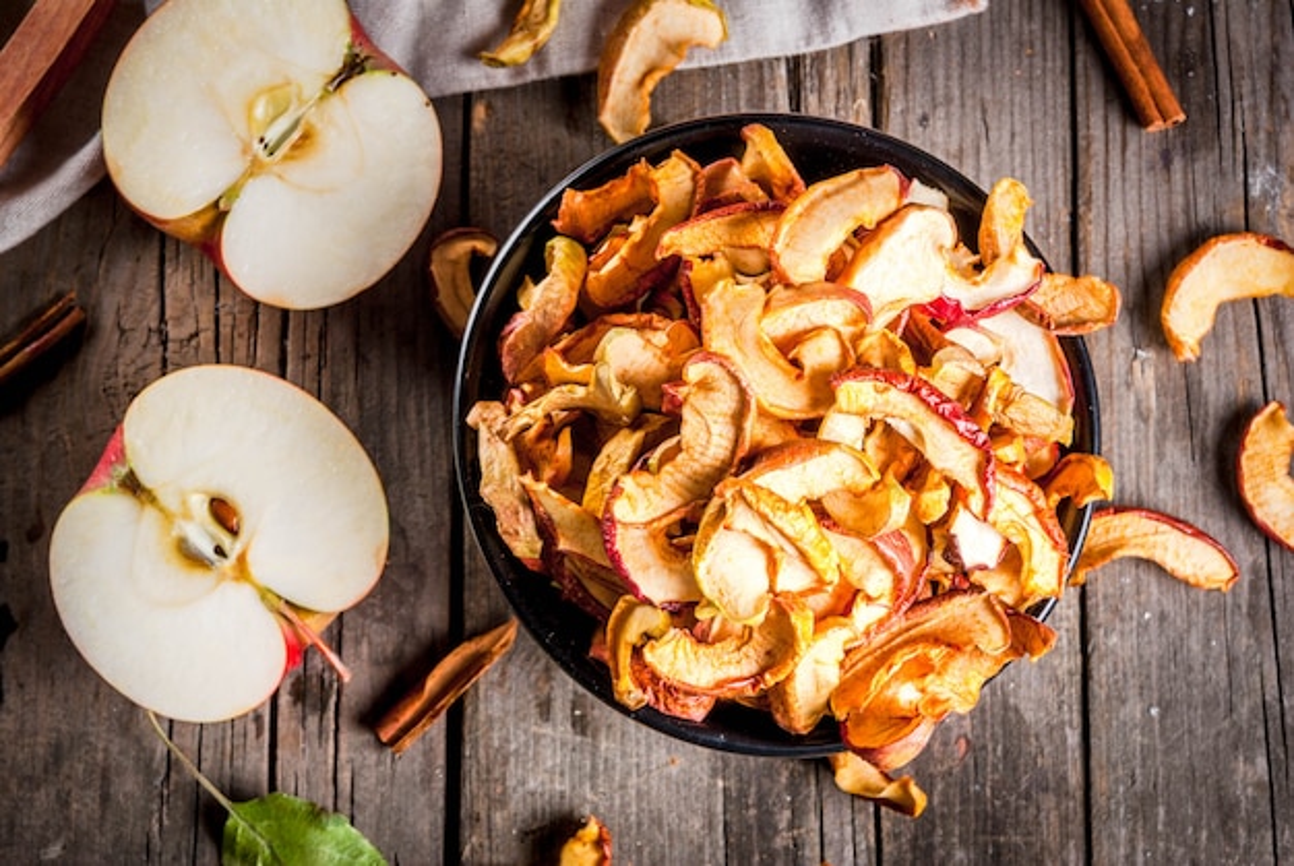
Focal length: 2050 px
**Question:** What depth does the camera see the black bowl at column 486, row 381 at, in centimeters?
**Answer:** About 45.2 cm.

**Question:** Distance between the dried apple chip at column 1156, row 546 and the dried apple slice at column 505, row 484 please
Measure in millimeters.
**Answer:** About 169 mm.

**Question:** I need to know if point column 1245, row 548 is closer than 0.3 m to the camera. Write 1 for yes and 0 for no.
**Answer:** 0

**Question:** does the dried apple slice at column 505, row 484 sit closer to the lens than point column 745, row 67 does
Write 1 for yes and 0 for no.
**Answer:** 1

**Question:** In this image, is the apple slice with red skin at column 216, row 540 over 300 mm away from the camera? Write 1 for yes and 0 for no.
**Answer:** 1

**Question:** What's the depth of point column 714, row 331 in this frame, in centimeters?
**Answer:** About 40.7 cm.

